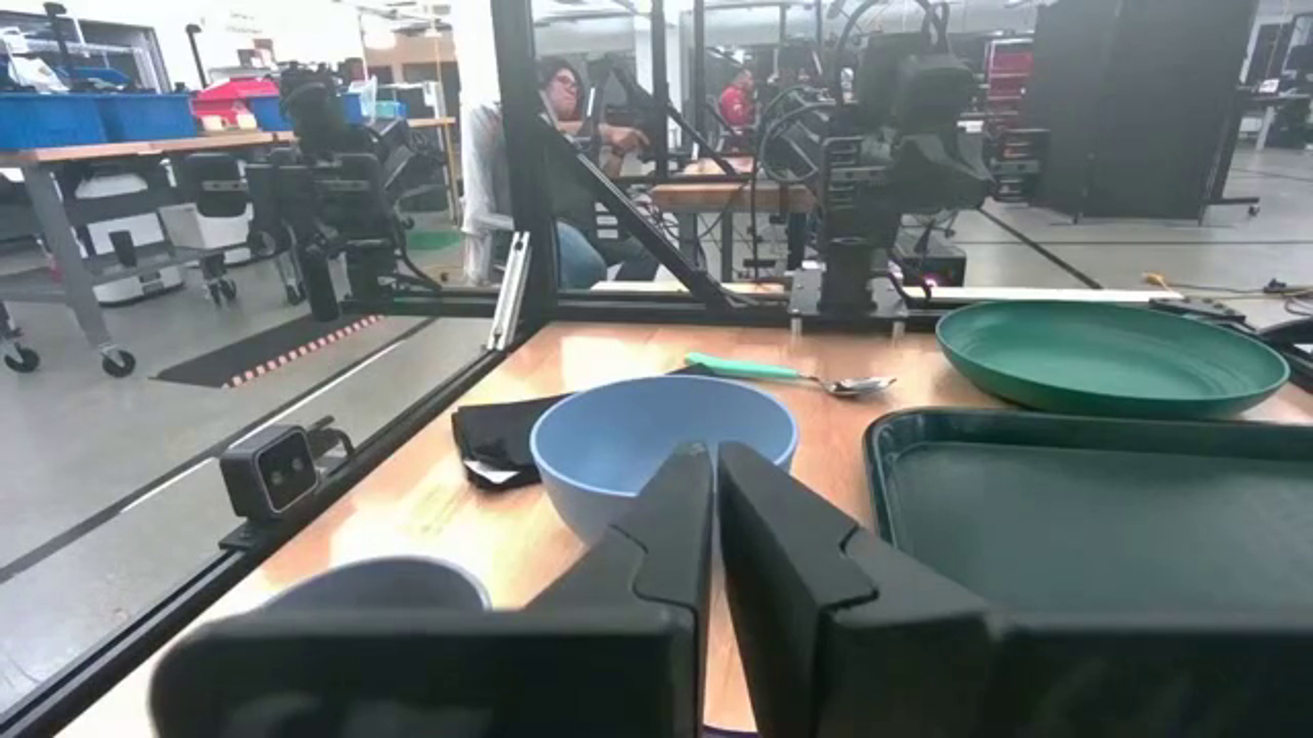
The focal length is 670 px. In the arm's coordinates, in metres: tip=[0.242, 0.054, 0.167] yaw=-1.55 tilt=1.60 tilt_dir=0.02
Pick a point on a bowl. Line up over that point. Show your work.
Bowl: pixel (604, 439)
Going straight down, the gripper lands: below the image
Error right in the image ~ -0.052 m
Error up in the image ~ 0.293 m
Image right, in the arm's axes = (cos(yaw), sin(yaw)) = (cos(-1.55), sin(-1.55)) = (0.021, -1.000)
Image up, in the arm's axes = (-sin(yaw), cos(yaw)) = (1.000, 0.021)
Move = error right * image right + error up * image up = -0.052 * (0.021, -1.000) + 0.293 * (1.000, 0.021) = (0.292, 0.058) m
New position = tip + move = (0.242, 0.054) + (0.292, 0.058) = (0.534, 0.112) m
Distance to move = sqrt(0.292**2 + 0.058**2) = 0.298 m
Lined up to begin with (within 0.02 m)? 0.298 >= 0.02, so no
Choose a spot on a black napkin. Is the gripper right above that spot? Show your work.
Black napkin: pixel (489, 427)
Going straight down, the gripper lands: below the image
Error right in the image ~ -0.148 m
Error up in the image ~ 0.373 m
Image right, in the arm's axes = (cos(yaw), sin(yaw)) = (cos(-1.55), sin(-1.55)) = (0.021, -1.000)
Image up, in the arm's axes = (-sin(yaw), cos(yaw)) = (1.000, 0.021)
Move = error right * image right + error up * image up = -0.148 * (0.021, -1.000) + 0.373 * (1.000, 0.021) = (0.370, 0.156) m
New position = tip + move = (0.242, 0.054) + (0.370, 0.156) = (0.612, 0.210) m
Distance to move = sqrt(0.370**2 + 0.156**2) = 0.402 m
Lined up (within 0.02 m)? 0.402 >= 0.02, so no
